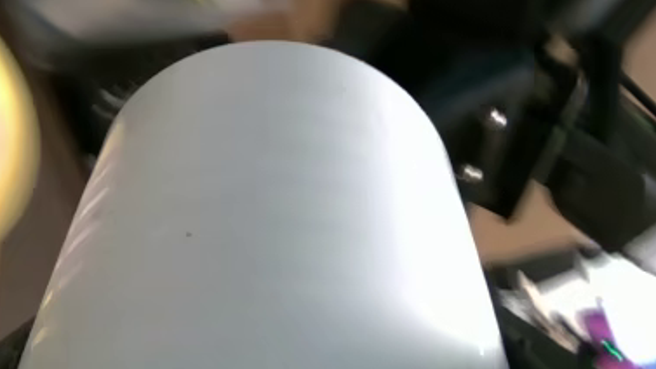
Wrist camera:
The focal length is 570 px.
the yellow plate at pixel (4,122)-the point at (500,322) closer to camera:
The point at (500,322)
the point at (347,258)-the point at (35,77) closer to camera:
The point at (347,258)
the point at (13,324)-the point at (190,147) closer to camera:
The point at (190,147)
the point at (326,209)-the point at (448,141) closer to camera:
The point at (326,209)
distance from the point at (500,322) to the yellow plate at pixel (4,122):
346 mm
true distance the point at (448,141) to the point at (35,77):
327 mm
